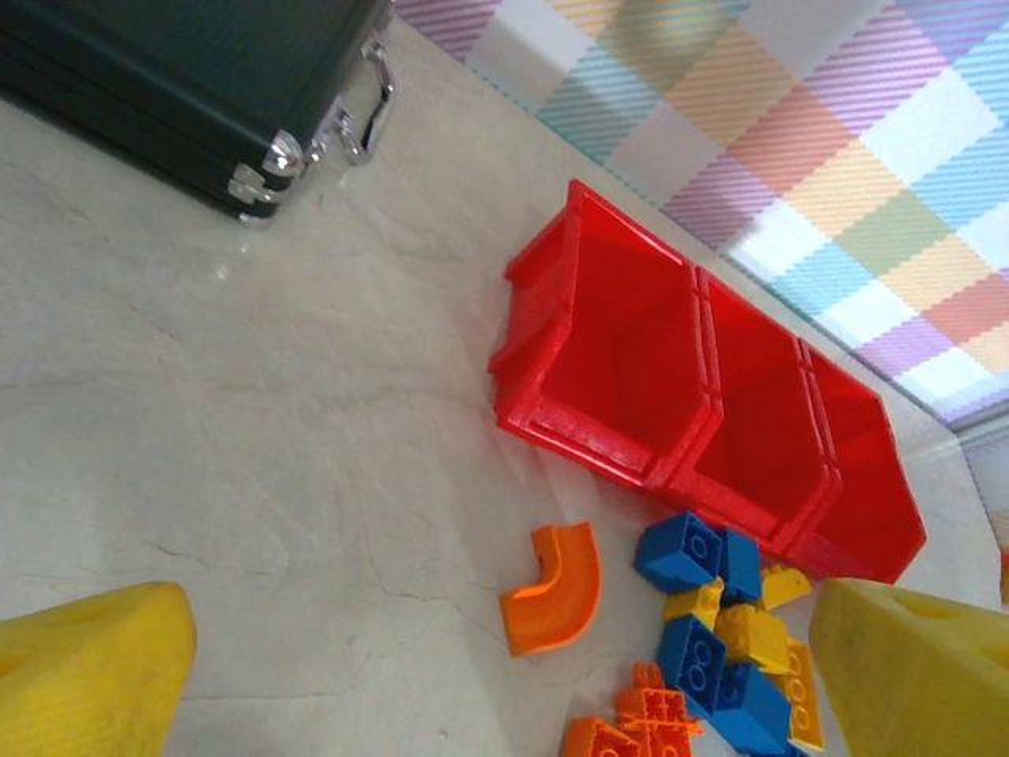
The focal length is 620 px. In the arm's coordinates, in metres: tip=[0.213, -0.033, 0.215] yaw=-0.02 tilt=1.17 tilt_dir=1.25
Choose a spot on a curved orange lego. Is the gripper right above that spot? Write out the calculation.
Curved orange lego: pixel (547, 614)
Spot straight below the gripper: (190, 734)
Offset right in the image ≈ 0.160 m
Offset up in the image ≈ 0.063 m
Image right, in the arm's axes = (cos(yaw), sin(yaw)) = (cos(-0.02), sin(-0.02)) = (1.000, -0.020)
Image up, in the arm's axes = (-sin(yaw), cos(yaw)) = (0.020, 1.000)
Move = offset right × image right + offset up × image up = 0.160 × (1.000, -0.020) + 0.063 × (0.020, 1.000) = (0.161, 0.060) m
New position = tip + move = (0.213, -0.033) + (0.161, 0.060) = (0.374, 0.027) m
Length of the move = √(0.161² + 0.060²) = 0.172 m
Lined up (within 0.02 m)? 0.172 ≥ 0.02, so no
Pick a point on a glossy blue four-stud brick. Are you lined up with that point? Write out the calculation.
Glossy blue four-stud brick: pixel (751, 716)
Spot straight below the gripper: (190, 734)
Offset right in the image ≈ 0.289 m
Offset up in the image ≈ 0.021 m
Image right, in the arm's axes = (cos(yaw), sin(yaw)) = (cos(-0.02), sin(-0.02)) = (1.000, -0.020)
Image up, in the arm's axes = (-sin(yaw), cos(yaw)) = (0.020, 1.000)
Move = offset right × image right + offset up × image up = 0.289 × (1.000, -0.020) + 0.021 × (0.020, 1.000) = (0.289, 0.015) m
New position = tip + move = (0.213, -0.033) + (0.289, 0.015) = (0.502, -0.018) m
Length of the move = √(0.289² + 0.015²) = 0.289 m
Lined up (within 0.02 m)? 0.289 ≥ 0.02, so no
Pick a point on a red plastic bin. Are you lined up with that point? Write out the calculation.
Red plastic bin: pixel (604, 366)
Spot straight below the gripper: (190, 734)
Offset right in the image ≈ 0.227 m
Offset up in the image ≈ 0.256 m
Image right, in the arm's axes = (cos(yaw), sin(yaw)) = (cos(-0.02), sin(-0.02)) = (1.000, -0.020)
Image up, in the arm's axes = (-sin(yaw), cos(yaw)) = (0.020, 1.000)
Move = offset right × image right + offset up × image up = 0.227 × (1.000, -0.020) + 0.256 × (0.020, 1.000) = (0.232, 0.251) m
New position = tip + move = (0.213, -0.033) + (0.232, 0.251) = (0.445, 0.218) m
Length of the move = √(0.232² + 0.251²) = 0.342 m
Lined up (within 0.02 m)? 0.342 ≥ 0.02, so no
